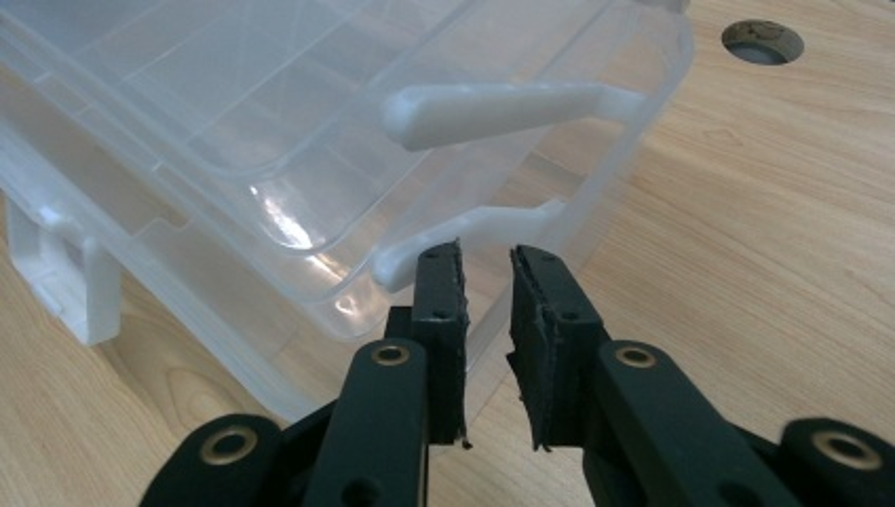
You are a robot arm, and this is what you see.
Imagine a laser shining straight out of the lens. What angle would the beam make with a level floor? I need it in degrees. 58°
